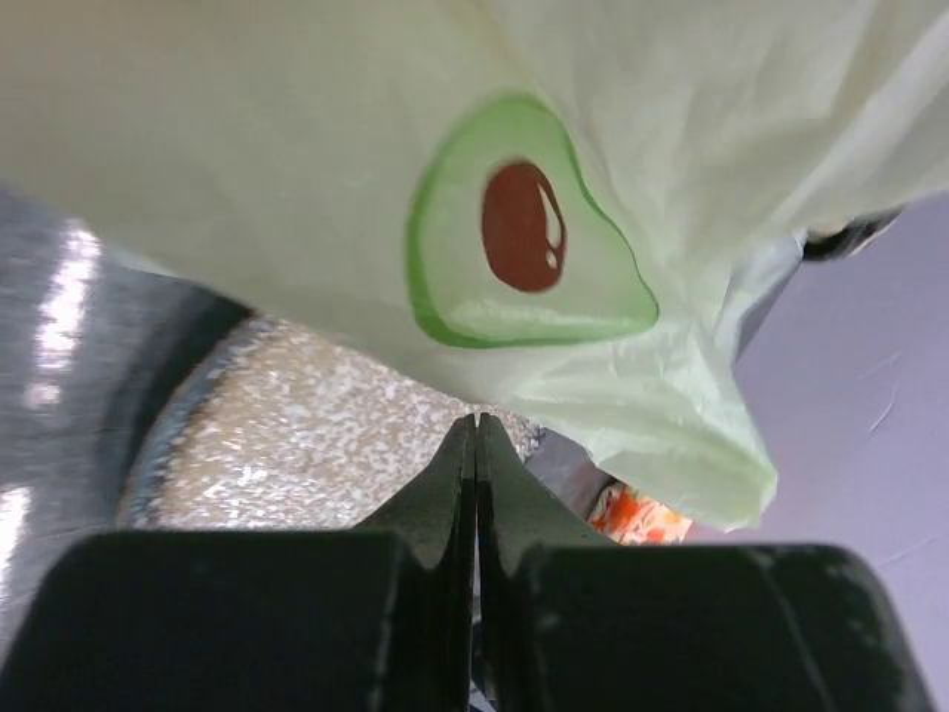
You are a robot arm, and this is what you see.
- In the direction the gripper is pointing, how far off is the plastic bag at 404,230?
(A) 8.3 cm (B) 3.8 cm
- A
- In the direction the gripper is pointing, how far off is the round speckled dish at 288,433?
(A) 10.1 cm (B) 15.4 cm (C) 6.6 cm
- C
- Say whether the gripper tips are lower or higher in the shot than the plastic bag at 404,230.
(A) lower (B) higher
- A
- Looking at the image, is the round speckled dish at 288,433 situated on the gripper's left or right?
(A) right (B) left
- B
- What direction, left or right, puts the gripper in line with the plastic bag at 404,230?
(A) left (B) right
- A
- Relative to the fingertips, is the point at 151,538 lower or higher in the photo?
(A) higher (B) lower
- B
